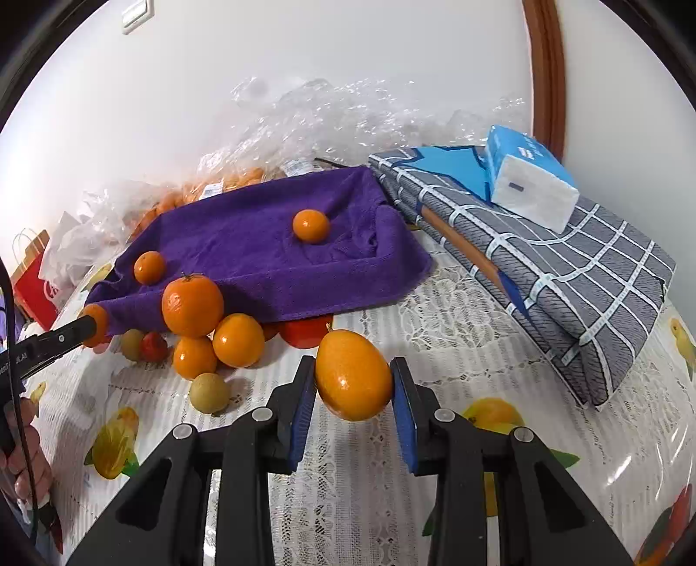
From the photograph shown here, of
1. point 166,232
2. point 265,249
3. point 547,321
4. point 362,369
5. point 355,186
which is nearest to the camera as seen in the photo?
point 362,369

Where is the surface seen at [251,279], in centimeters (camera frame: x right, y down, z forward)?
(-6.7, -1.1, 16.6)

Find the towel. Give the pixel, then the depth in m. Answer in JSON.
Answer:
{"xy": [270, 243], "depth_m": 0.256}

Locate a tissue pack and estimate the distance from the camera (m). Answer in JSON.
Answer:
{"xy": [529, 177], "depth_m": 0.185}

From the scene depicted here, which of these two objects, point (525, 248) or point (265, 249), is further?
point (265, 249)

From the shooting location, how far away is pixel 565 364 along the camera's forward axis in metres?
0.114

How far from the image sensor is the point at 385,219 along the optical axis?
0.200 m

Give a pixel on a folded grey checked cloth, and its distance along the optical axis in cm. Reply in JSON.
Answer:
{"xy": [566, 261], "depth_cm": 16.6}

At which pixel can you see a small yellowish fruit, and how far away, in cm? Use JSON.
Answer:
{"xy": [209, 392], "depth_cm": 12.8}

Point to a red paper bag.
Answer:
(35,283)

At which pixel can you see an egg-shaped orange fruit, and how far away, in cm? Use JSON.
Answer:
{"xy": [353, 375], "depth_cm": 10.1}

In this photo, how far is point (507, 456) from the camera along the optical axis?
61 millimetres

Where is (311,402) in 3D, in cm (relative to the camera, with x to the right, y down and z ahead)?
(-1.7, 4.2, 10.0)

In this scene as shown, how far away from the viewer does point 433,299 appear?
18.3 centimetres

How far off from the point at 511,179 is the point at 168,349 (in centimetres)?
33.0

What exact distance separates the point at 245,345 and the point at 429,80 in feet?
1.659

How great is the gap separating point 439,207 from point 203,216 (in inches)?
12.21

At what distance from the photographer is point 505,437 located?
0.069m

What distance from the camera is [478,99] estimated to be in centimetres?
36.6

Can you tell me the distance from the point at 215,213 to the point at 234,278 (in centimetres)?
21.9

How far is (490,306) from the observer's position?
6.64 inches

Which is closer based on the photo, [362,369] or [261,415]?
[261,415]

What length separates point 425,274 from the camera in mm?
198
